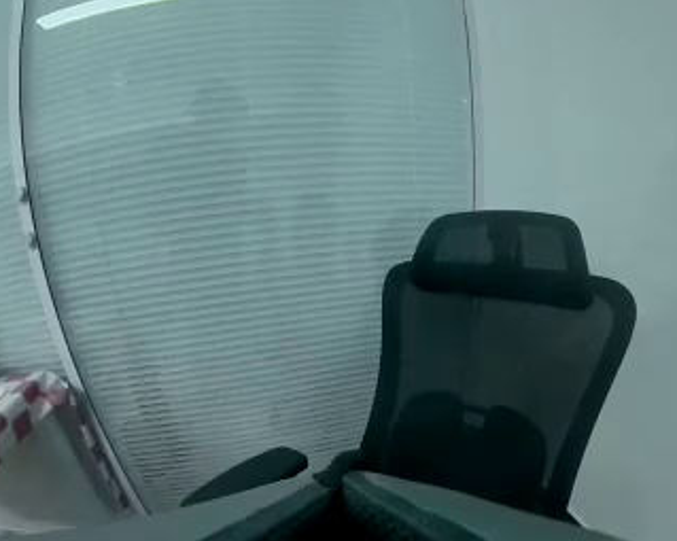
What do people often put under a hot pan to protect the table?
A trivet

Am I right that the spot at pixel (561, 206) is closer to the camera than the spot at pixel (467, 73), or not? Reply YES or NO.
YES.

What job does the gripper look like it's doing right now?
No task is clearly under way; the gripper isn't visibly handling anything.

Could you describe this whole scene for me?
A dark mesh office chair with a headrest stands in front of a glass panel with closed horizontal blinds, next to a plain pale wall. Some red-and-white checkered material shows at the lower left. The picture has a dim, greenish tint, and dark gripper parts show along the bottom edge.

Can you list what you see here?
Mesh office chair, blinds, pale wall, red-and-white checkered material

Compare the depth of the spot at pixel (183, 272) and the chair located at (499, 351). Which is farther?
I'd go with the spot at pixel (183, 272).

